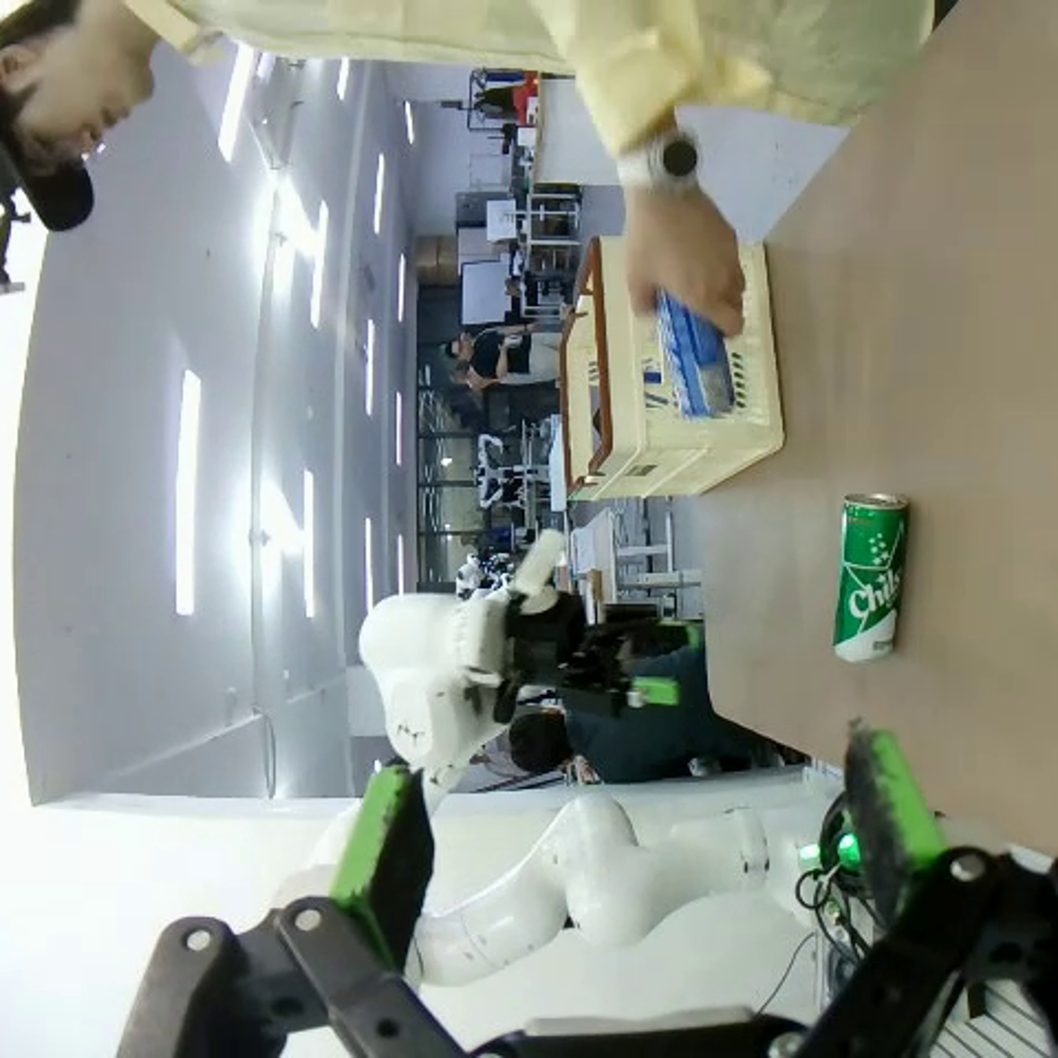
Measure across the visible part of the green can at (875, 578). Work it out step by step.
True size: about 5.3 cm
Opposite edges: (838, 576), (902, 580)
Size in pixels = sqrt((902 - 838)^2 + (580 - 576)^2) = 64 px
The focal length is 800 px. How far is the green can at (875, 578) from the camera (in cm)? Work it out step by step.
Depth = focal length * true size / size in pixels = 800 * 5.3 / 64 = 66.2 cm
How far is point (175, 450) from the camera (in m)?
2.816
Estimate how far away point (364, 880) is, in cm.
10.4
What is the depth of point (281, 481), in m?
3.914
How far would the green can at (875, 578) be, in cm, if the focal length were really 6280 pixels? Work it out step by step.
Depth = focal length * true size / size in pixels = 6280 * 5.3 / 64 = 520.1 cm
